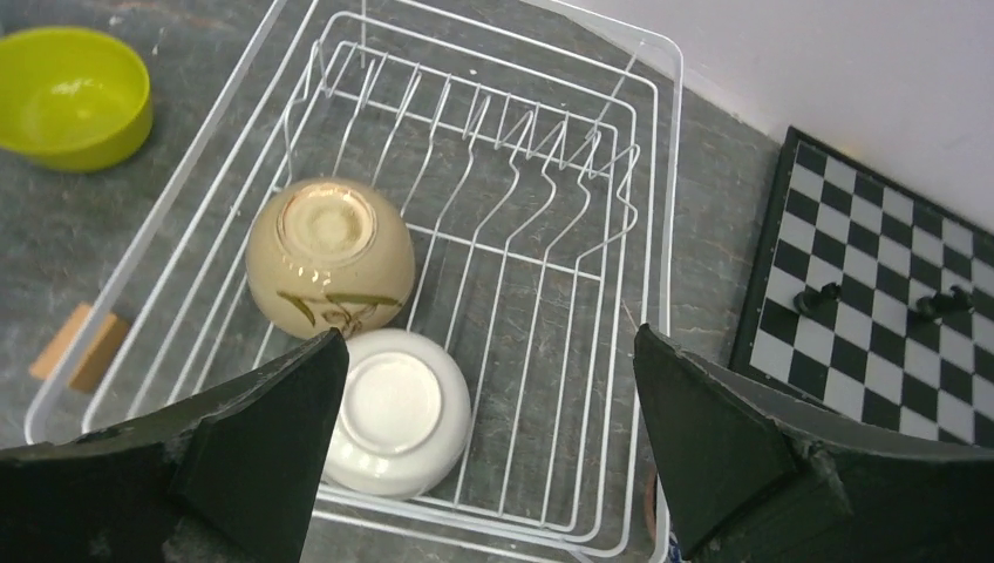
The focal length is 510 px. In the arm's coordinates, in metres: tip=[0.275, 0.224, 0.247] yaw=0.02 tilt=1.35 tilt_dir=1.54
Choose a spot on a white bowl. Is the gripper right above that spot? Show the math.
White bowl: pixel (402, 427)
Where the gripper would land: (434, 432)
Error right in the image ~ -0.018 m
Error up in the image ~ 0.003 m
Image right, in the arm's axes = (cos(yaw), sin(yaw)) = (cos(0.02), sin(0.02)) = (1.000, 0.020)
Image up, in the arm's axes = (-sin(yaw), cos(yaw)) = (-0.020, 1.000)
Move = error right * image right + error up * image up = -0.018 * (1.000, 0.020) + 0.003 * (-0.020, 1.000) = (-0.018, 0.003) m
Target = tip + move = (0.275, 0.224) + (-0.018, 0.003) = (0.257, 0.227) m
Length of the move = sqrt((-0.018)**2 + 0.003**2) = 0.018 m
Lined up (within 0.02 m)? 0.018 < 0.02, so yes
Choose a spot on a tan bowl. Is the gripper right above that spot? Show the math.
Tan bowl: pixel (329, 252)
Where the gripper would land: (434, 432)
Error right in the image ~ -0.070 m
Error up in the image ~ 0.101 m
Image right, in the arm's axes = (cos(yaw), sin(yaw)) = (cos(0.02), sin(0.02)) = (1.000, 0.020)
Image up, in the arm's axes = (-sin(yaw), cos(yaw)) = (-0.020, 1.000)
Move = error right * image right + error up * image up = -0.070 * (1.000, 0.020) + 0.101 * (-0.020, 1.000) = (-0.072, 0.100) m
Target = tip + move = (0.275, 0.224) + (-0.072, 0.100) = (0.203, 0.324) m
Length of the move = sqrt((-0.072)**2 + 0.100**2) = 0.123 m
Lined up (within 0.02 m)? 0.123 >= 0.02, so no
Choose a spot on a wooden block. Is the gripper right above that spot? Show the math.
Wooden block: pixel (84, 380)
Where the gripper would land: (434, 432)
Error right in the image ~ -0.218 m
Error up in the image ~ 0.034 m
Image right, in the arm's axes = (cos(yaw), sin(yaw)) = (cos(0.02), sin(0.02)) = (1.000, 0.020)
Image up, in the arm's axes = (-sin(yaw), cos(yaw)) = (-0.020, 1.000)
Move = error right * image right + error up * image up = -0.218 * (1.000, 0.020) + 0.034 * (-0.020, 1.000) = (-0.219, 0.030) m
Target = tip + move = (0.275, 0.224) + (-0.219, 0.030) = (0.056, 0.254) m
Length of the move = sqrt((-0.219)**2 + 0.030**2) = 0.221 m
Lined up (within 0.02 m)? 0.221 >= 0.02, so no
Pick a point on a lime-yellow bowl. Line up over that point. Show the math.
Lime-yellow bowl: pixel (74, 75)
Where the gripper would land: (434, 432)
Error right in the image ~ -0.291 m
Error up in the image ~ 0.269 m
Image right, in the arm's axes = (cos(yaw), sin(yaw)) = (cos(0.02), sin(0.02)) = (1.000, 0.020)
Image up, in the arm's axes = (-sin(yaw), cos(yaw)) = (-0.020, 1.000)
Move = error right * image right + error up * image up = -0.291 * (1.000, 0.020) + 0.269 * (-0.020, 1.000) = (-0.296, 0.263) m
Target = tip + move = (0.275, 0.224) + (-0.296, 0.263) = (-0.021, 0.487) m
Length of the move = sqrt((-0.296)**2 + 0.263**2) = 0.396 m
Lined up already (within 0.02 m)? 0.396 >= 0.02, so no
